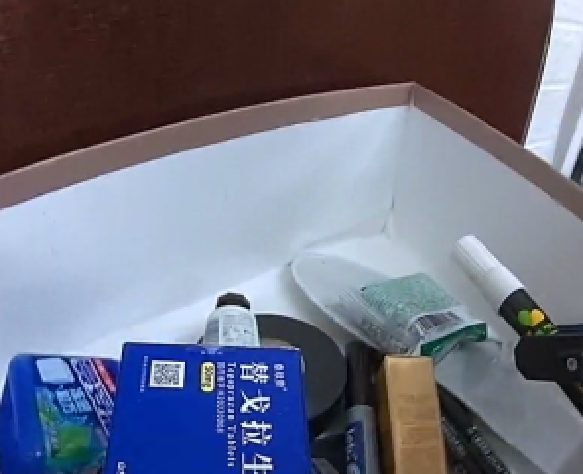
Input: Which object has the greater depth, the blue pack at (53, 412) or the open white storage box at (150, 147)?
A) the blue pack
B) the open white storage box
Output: B
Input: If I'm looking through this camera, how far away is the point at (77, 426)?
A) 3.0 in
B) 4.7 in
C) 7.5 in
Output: C
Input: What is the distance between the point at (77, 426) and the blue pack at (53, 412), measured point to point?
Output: 0.4 in
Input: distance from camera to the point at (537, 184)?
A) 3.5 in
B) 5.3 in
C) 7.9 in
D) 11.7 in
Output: D
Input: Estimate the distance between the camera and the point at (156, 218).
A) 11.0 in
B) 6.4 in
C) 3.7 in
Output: A
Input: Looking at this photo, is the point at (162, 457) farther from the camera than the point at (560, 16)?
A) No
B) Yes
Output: A
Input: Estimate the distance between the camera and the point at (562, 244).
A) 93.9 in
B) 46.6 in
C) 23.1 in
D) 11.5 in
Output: D
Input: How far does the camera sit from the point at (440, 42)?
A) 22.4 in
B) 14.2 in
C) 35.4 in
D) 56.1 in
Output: B
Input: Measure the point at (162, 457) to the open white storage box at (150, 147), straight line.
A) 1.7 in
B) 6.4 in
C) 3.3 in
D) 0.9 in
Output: B
